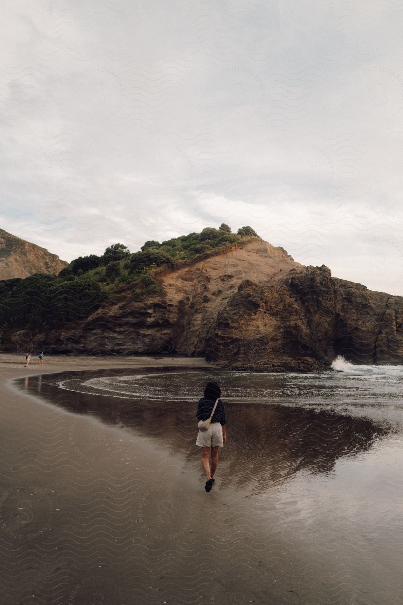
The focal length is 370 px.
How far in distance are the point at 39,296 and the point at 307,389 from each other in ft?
133

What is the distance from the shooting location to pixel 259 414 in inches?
466

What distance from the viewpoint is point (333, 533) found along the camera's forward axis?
171 inches

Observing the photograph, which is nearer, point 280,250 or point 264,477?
point 264,477

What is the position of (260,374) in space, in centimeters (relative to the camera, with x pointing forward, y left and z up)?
(2711, -429, -526)

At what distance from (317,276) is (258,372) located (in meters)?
11.7

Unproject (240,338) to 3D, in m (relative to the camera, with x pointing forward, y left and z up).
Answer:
(33.12, -3.44, -3.25)

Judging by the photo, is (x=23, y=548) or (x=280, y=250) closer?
(x=23, y=548)

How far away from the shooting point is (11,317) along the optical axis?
4947 centimetres

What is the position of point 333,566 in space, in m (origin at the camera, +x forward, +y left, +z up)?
(3.67, -1.31, -2.60)

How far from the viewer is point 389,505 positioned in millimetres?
5160

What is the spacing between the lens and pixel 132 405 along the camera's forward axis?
42.6 ft

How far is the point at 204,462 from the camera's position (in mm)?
5848

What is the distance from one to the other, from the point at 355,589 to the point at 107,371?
25.4m

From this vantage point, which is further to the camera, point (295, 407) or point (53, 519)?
point (295, 407)

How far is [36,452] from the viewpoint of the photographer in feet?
22.7

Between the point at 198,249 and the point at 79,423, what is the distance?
152ft

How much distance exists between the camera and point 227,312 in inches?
1359

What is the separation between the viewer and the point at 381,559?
3.80 meters

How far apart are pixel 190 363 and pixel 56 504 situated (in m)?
29.7

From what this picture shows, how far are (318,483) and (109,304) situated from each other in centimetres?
3985

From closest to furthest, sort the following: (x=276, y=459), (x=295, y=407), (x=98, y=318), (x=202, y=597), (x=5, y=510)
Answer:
(x=202, y=597), (x=5, y=510), (x=276, y=459), (x=295, y=407), (x=98, y=318)

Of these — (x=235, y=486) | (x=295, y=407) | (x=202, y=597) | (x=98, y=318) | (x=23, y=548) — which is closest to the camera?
(x=202, y=597)
